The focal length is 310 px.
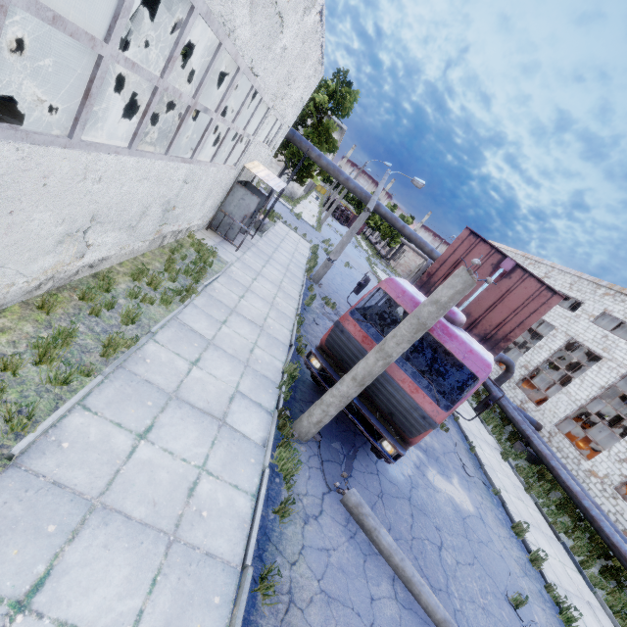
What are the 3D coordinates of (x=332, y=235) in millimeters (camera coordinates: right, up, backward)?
(2415, 9844, -39625)

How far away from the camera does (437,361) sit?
8094 millimetres

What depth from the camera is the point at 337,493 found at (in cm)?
622

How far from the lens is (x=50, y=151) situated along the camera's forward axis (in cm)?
374

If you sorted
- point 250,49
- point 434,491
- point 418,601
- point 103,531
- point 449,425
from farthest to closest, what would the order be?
point 449,425, point 434,491, point 250,49, point 418,601, point 103,531

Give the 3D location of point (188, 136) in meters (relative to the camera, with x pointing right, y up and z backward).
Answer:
(-6.17, 8.74, -15.49)

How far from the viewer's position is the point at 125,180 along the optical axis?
5551 millimetres

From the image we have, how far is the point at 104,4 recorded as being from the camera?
44.8 ft

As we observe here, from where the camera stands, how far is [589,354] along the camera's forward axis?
128 feet

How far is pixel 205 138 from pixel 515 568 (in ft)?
43.9

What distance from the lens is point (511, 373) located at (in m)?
21.1

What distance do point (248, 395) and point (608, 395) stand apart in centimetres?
4522

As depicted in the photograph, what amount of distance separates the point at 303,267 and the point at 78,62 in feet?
42.0

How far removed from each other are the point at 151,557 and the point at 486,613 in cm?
676

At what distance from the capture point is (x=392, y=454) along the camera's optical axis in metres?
6.31

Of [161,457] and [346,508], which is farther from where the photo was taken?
[346,508]

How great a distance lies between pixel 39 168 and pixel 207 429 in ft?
14.3

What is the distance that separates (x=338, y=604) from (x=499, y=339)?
733 centimetres

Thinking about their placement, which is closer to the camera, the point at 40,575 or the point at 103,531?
the point at 40,575

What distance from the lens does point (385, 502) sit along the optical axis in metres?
6.93

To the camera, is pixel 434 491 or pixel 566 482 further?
pixel 566 482

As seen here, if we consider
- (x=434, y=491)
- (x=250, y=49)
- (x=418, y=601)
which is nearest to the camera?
(x=418, y=601)

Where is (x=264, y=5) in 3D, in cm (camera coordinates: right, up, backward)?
(-94, 587, -597)
